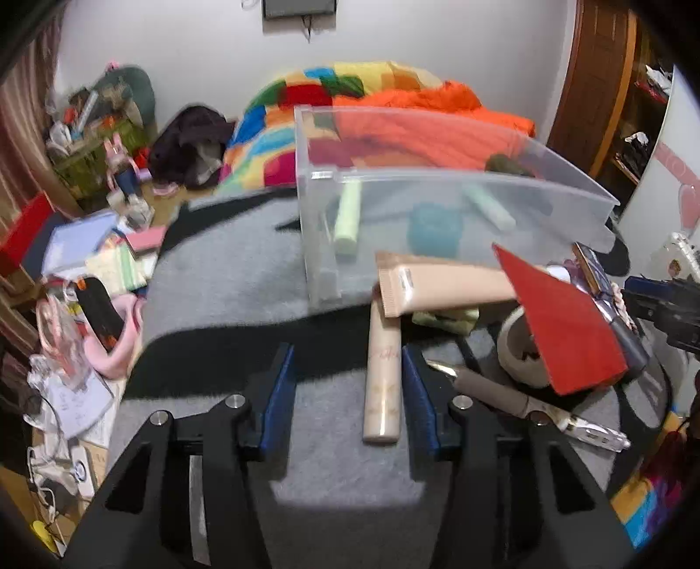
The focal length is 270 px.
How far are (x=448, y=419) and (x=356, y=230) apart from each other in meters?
0.084

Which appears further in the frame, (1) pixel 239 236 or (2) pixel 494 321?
(1) pixel 239 236

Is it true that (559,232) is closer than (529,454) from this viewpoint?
No

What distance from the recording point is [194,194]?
0.716 metres

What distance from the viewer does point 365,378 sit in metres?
0.119

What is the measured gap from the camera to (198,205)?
21.3 centimetres

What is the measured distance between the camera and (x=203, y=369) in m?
0.113

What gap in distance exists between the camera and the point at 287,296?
150mm

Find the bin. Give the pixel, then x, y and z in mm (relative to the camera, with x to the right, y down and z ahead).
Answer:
[451,193], at (46, -41, 111)

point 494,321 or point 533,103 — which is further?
point 533,103

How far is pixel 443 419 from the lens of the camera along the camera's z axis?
6.7cm

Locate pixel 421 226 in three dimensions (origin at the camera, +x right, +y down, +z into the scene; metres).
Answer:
(0.034, -0.027, 0.124)

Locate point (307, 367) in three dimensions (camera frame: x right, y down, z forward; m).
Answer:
(-0.020, 0.040, 0.122)

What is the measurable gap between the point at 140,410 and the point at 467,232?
0.194 meters

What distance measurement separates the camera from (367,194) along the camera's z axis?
0.104 metres

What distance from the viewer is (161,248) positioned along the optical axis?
7.45 inches

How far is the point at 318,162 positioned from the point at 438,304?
18.6 cm

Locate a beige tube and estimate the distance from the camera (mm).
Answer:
(383, 385), 103 mm
